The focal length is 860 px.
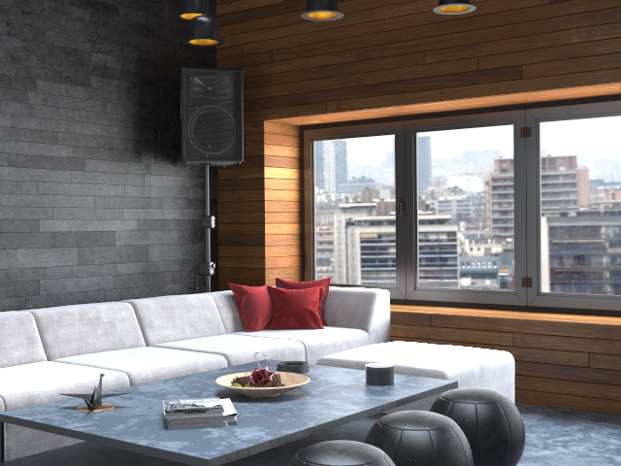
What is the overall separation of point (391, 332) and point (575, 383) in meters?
1.33

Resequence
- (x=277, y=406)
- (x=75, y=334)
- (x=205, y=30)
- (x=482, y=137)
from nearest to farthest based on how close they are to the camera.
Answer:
1. (x=277, y=406)
2. (x=205, y=30)
3. (x=75, y=334)
4. (x=482, y=137)

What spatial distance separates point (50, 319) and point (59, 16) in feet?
7.42

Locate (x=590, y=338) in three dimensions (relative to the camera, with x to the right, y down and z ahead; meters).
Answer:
(1.68, 0.63, 5.18)

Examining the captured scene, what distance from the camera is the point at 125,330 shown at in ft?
16.4

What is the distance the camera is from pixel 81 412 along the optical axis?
3.28 meters

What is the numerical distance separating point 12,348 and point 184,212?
2510 millimetres

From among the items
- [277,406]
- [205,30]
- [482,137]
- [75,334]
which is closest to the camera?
[277,406]

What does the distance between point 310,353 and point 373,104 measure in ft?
6.24

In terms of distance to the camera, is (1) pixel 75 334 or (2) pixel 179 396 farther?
(1) pixel 75 334

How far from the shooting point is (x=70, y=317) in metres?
4.75

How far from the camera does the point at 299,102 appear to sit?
650 cm

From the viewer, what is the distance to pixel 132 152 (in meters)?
6.30

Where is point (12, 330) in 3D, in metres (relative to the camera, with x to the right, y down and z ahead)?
(-1.54, 0.50, 4.44)

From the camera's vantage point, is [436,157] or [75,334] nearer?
[75,334]

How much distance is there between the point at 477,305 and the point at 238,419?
3.34 m

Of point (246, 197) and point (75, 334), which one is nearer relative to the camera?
point (75, 334)

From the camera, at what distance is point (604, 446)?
4.38m

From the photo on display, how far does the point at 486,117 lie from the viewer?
19.9 ft

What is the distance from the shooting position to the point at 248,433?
2.92 metres

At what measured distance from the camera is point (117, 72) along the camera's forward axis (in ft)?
20.3

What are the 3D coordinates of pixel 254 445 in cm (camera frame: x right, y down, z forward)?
(-18, 68, 276)

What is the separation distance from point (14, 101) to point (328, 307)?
98.2 inches
